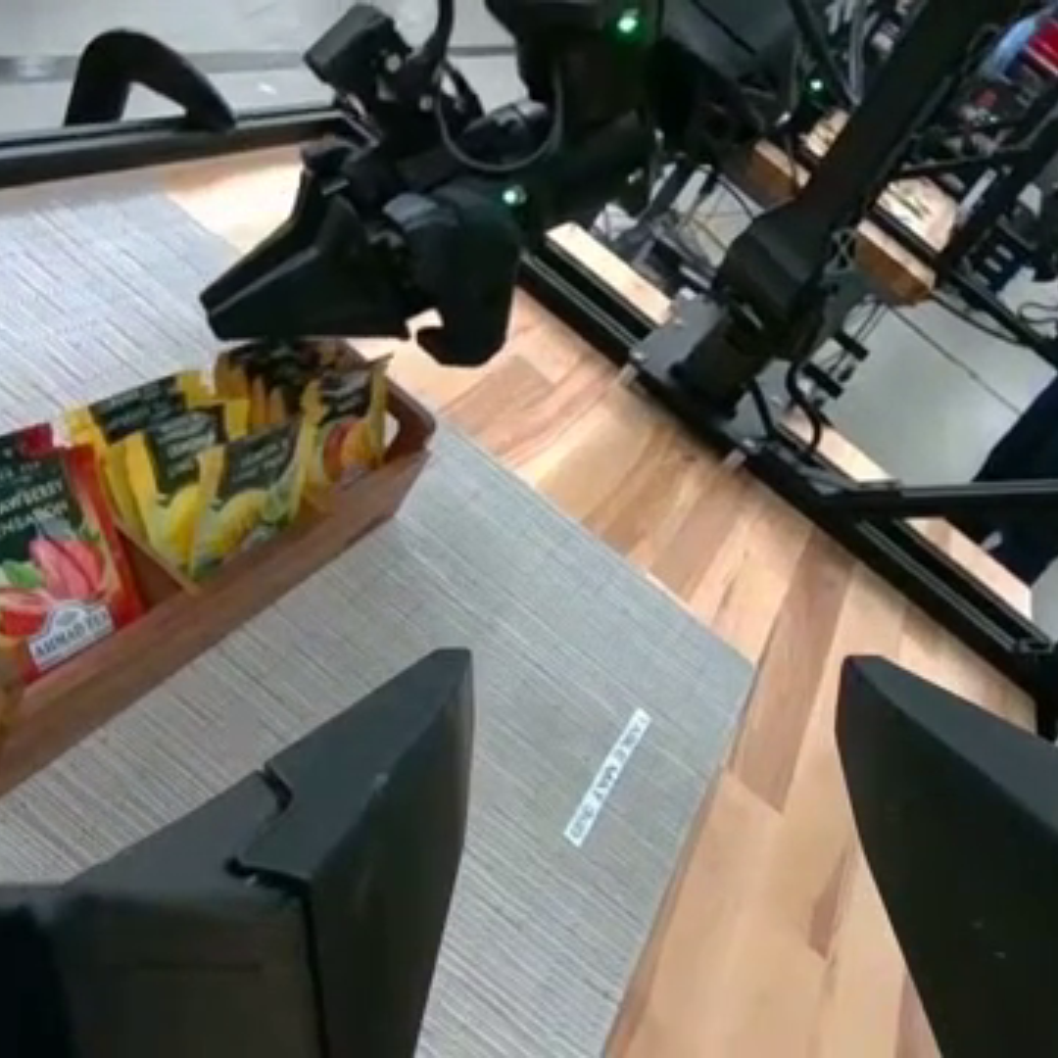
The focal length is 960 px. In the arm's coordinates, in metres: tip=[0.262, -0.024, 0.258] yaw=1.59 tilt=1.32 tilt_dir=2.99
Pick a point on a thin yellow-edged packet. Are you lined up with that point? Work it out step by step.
Thin yellow-edged packet: at (154, 456)
Spot straight below the gripper: below the picture
Offset right in the picture: about -0.086 m
Offset up in the picture: about 0.228 m
Picture right, in the arm's axes = (cos(yaw), sin(yaw)) = (cos(1.59), sin(1.59)) = (-0.019, 1.000)
Picture up, in the arm's axes = (-sin(yaw), cos(yaw)) = (-1.000, -0.019)
Move = offset right * picture right + offset up * picture up = -0.086 * (-0.019, 1.000) + 0.228 * (-1.000, -0.019) = (-0.226, -0.090) m
Goal = tip + move = (0.262, -0.024) + (-0.226, -0.090) = (0.036, -0.114) m
Length of the move = sqrt((-0.226)^2 + (-0.090)^2) = 0.243 m
Lined up (within 0.02 m)? 0.243 >= 0.02, so no
